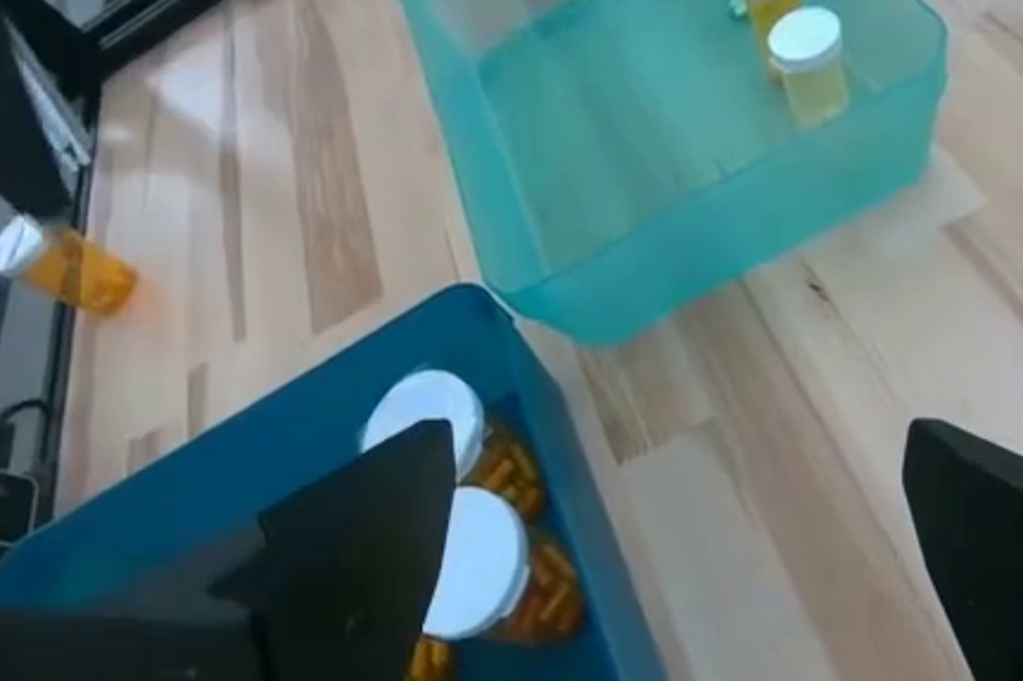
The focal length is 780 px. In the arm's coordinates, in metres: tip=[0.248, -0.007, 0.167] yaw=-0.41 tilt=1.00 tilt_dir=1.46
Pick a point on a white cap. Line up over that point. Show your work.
White cap: pixel (485, 561)
Spot straight below the gripper: (868, 659)
Gap right in the picture ≈ -0.100 m
Gap up in the picture ≈ 0.023 m
Picture right, in the arm's axes = (cos(yaw), sin(yaw)) = (cos(-0.41), sin(-0.41)) = (0.917, -0.399)
Picture up, in the arm's axes = (-sin(yaw), cos(yaw)) = (0.399, 0.917)
Move = gap right · picture right + gap up · picture up = -0.100 · (0.917, -0.399) + 0.023 · (0.399, 0.917) = (-0.083, 0.061) m
New position = tip + move = (0.248, -0.007) + (-0.083, 0.061) = (0.165, 0.054) m
Distance to move = √((-0.083)² + 0.061²) = 0.103 m
Lined up to begin with (within 0.02 m)? 0.103 ≥ 0.02, so no
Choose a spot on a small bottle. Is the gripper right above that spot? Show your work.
Small bottle: pixel (808, 34)
Spot straight below the gripper: (868, 659)
Gap right in the picture ≈ 0.026 m (as if seen from straight overhead; perspective puts the point's pixel left of the landing spot)
Gap up in the picture ≈ 0.204 m
Picture right, in the arm's axes = (cos(yaw), sin(yaw)) = (cos(-0.41), sin(-0.41)) = (0.917, -0.399)
Picture up, in the arm's axes = (-sin(yaw), cos(yaw)) = (0.399, 0.917)
Move = gap right · picture right + gap up · picture up = 0.026 · (0.917, -0.399) + 0.204 · (0.399, 0.917) = (0.105, 0.177) m
New position = tip + move = (0.248, -0.007) + (0.105, 0.177) = (0.353, 0.170) m
Distance to move = √(0.105² + 0.177²) = 0.206 m
Lined up (within 0.02 m)? 0.206 ≥ 0.02, so no
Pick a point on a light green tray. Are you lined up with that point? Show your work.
Light green tray: pixel (644, 181)
Spot straight below the gripper: (868, 659)
Gap right in the picture ≈ -0.065 m
Gap up in the picture ≈ 0.217 m
Picture right, in the arm's axes = (cos(yaw), sin(yaw)) = (cos(-0.41), sin(-0.41)) = (0.917, -0.399)
Picture up, in the arm's axes = (-sin(yaw), cos(yaw)) = (0.399, 0.917)
Move = gap right · picture right + gap up · picture up = -0.065 · (0.917, -0.399) + 0.217 · (0.399, 0.917) = (0.027, 0.225) m
New position = tip + move = (0.248, -0.007) + (0.027, 0.225) = (0.275, 0.218) m
Distance to move = √(0.027² + 0.225²) = 0.227 m
Lined up (within 0.02 m)? 0.227 ≥ 0.02, so no
